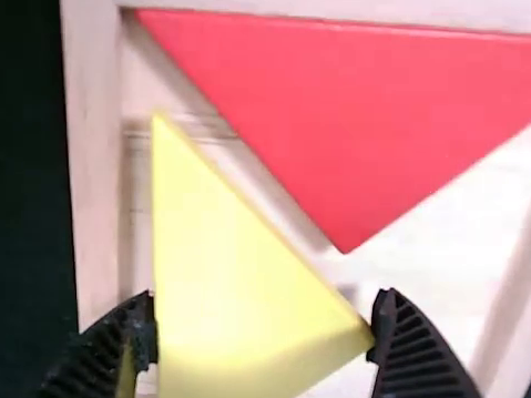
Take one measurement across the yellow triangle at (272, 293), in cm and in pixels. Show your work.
Physical size ~ 4.3 cm
Opposite edges: (155, 297), (339, 291)
Apparent size = sqrt((339 - 155)**2 + (297 - 291)**2) = 184 px
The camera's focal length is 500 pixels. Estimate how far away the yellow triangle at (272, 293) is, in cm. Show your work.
Depth = focal length * physical size / apparent size = 500 * 4.3 / 184 = 11.7 cm
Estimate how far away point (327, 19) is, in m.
0.108
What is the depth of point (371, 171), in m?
0.122
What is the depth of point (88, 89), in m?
0.111
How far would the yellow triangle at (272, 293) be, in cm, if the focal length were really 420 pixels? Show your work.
Depth = focal length * physical size / apparent size = 420 * 4.3 / 184 = 9.8 cm
